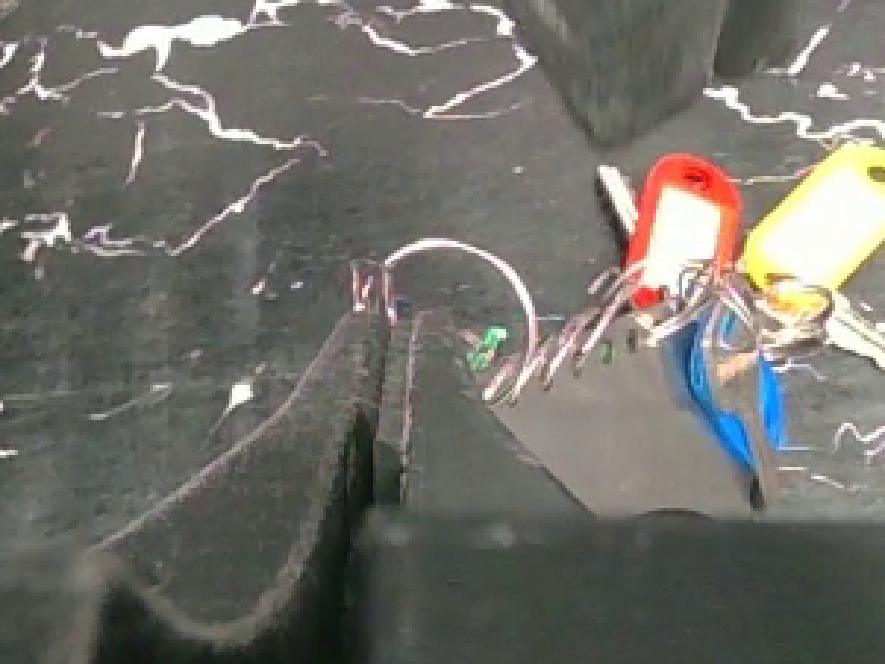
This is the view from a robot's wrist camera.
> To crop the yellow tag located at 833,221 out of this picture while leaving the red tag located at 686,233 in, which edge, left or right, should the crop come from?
Right
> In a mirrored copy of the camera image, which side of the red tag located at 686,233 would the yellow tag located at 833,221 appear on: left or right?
Left
